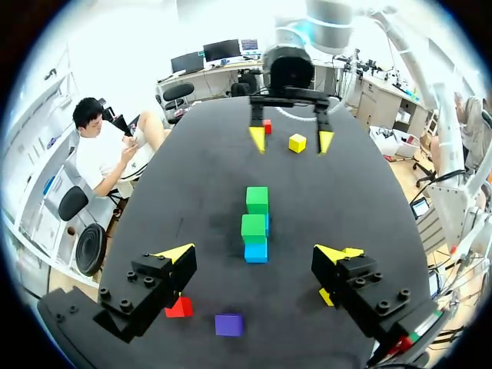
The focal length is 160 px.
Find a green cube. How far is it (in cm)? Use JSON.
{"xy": [257, 195], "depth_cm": 23.2}
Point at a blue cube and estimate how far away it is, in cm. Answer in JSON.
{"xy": [255, 253], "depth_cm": 20.5}
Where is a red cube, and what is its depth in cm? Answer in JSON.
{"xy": [269, 127], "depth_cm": 41.6}
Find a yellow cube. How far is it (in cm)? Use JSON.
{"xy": [297, 141], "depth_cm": 34.9}
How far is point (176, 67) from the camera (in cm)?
218.2
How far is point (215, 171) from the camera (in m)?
0.356
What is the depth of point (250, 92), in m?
2.058
